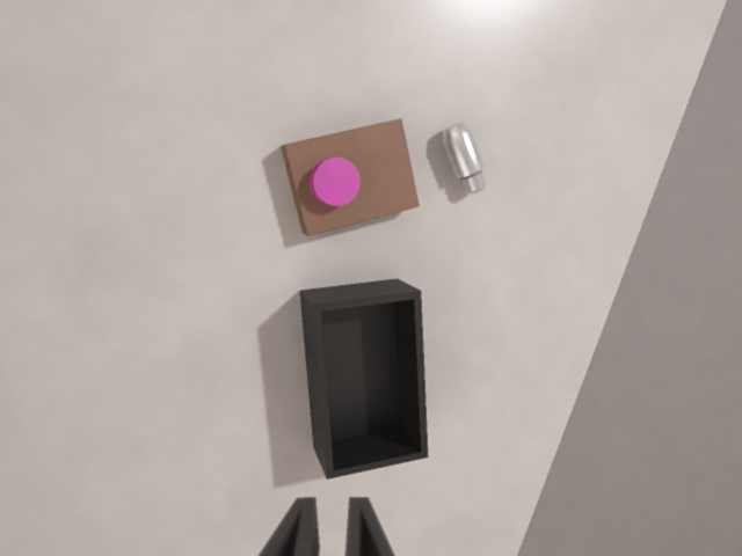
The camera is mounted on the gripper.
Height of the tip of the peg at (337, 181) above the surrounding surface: 1.2 centimeters
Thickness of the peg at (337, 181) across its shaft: 2.8 centimeters
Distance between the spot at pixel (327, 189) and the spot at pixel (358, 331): 10.4 centimeters
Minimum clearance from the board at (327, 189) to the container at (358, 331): 3.7 centimeters
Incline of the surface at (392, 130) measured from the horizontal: 0°
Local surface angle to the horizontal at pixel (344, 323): 0°
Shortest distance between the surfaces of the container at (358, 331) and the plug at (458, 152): 7.4 centimeters
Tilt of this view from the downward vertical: 20°
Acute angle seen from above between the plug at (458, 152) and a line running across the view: 66°
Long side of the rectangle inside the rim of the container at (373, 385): 10.4 centimeters
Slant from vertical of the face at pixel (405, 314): 0°
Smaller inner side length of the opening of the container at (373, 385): 5.9 centimeters
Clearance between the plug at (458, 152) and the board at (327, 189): 2.8 centimeters
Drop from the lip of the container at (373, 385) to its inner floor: 3.9 centimeters
